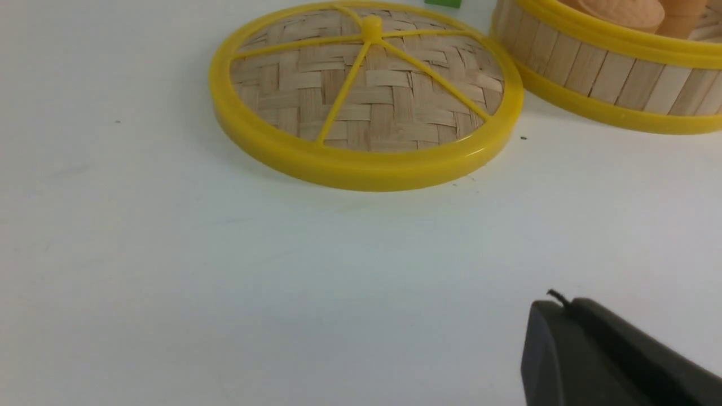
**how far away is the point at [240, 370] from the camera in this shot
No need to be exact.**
The point at [240, 370] sits about 23 cm away.

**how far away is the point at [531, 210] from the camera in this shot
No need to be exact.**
The point at [531, 210] sits about 31 cm away.

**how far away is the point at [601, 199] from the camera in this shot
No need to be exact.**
The point at [601, 199] sits about 32 cm away.

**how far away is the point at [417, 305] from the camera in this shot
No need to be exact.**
The point at [417, 305] sits about 26 cm away.

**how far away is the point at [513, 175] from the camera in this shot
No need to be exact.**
The point at [513, 175] sits about 34 cm away.

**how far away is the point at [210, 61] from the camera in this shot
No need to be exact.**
The point at [210, 61] sits about 41 cm away.

